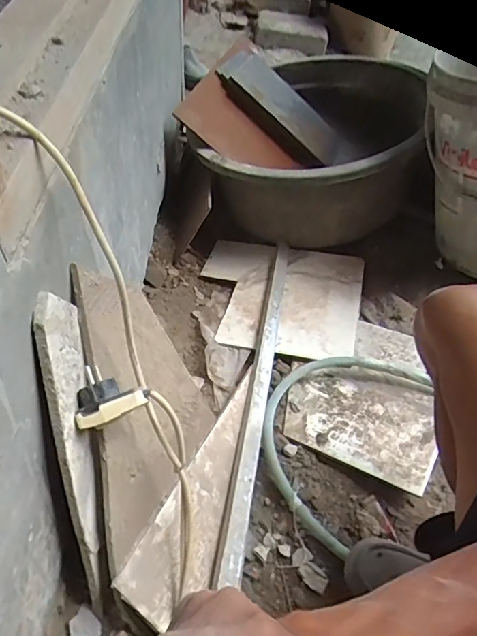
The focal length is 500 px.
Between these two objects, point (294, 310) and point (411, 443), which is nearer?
point (411, 443)

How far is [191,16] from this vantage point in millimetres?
1687

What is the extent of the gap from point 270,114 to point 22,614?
0.903 metres

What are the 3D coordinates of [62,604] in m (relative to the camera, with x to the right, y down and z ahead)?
(-0.192, 0.312, 0.547)

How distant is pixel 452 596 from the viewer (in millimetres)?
313

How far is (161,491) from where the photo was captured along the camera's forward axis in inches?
23.10

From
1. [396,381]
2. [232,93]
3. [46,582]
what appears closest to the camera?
[46,582]

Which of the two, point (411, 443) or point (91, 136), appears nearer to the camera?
point (91, 136)

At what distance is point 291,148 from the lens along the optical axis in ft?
3.358

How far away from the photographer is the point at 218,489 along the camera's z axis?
644 mm

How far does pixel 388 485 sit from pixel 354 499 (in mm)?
50

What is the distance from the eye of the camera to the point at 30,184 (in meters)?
0.383

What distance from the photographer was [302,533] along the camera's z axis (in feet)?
2.159

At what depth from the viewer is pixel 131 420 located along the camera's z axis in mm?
543

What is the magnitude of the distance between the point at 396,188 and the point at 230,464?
592mm

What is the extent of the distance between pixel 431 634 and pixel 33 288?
362 millimetres

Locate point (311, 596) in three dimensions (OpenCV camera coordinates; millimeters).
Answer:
(90, 343, 618)

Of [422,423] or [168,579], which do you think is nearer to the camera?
[168,579]

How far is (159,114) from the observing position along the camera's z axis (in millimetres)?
902

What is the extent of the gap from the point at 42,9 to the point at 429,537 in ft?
2.162

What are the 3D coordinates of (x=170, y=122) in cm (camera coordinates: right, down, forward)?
(-13.1, -37.8, 96.8)

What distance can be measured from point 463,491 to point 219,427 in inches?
12.82

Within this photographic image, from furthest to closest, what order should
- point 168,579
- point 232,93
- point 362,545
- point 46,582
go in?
1. point 232,93
2. point 362,545
3. point 168,579
4. point 46,582
